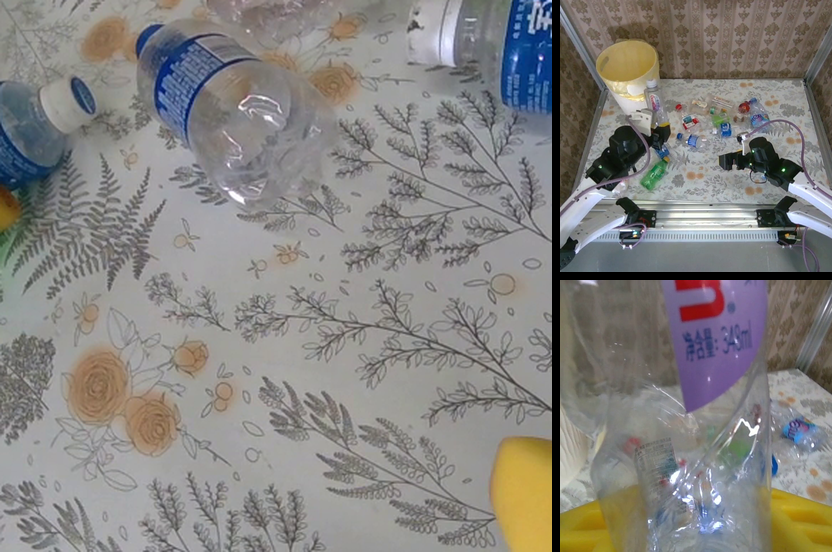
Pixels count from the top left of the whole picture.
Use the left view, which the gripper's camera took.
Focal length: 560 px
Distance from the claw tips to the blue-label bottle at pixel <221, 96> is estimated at 0.19 m.
